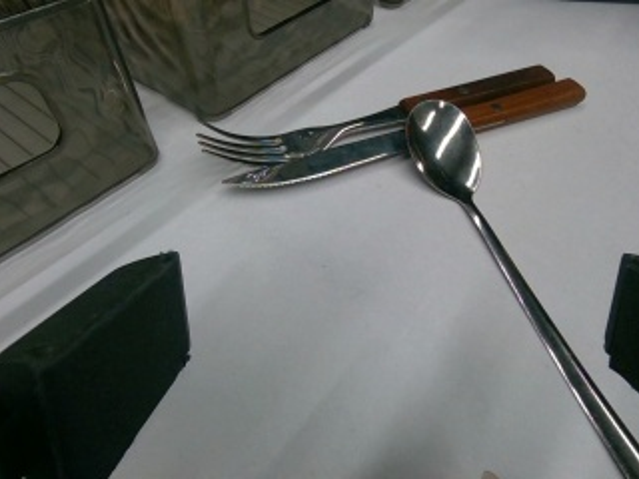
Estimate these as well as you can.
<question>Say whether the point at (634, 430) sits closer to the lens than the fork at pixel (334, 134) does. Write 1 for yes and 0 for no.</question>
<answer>1</answer>
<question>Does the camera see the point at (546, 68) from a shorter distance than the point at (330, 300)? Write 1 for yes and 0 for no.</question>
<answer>0</answer>
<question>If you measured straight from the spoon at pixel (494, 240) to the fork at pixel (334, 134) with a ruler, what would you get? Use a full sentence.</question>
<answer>From the spoon at pixel (494, 240) to the fork at pixel (334, 134) it is 3.6 inches.</answer>
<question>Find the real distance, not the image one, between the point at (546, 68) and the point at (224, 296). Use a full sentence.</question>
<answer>Measured point to point, the point at (546, 68) and the point at (224, 296) are 8.7 inches apart.</answer>
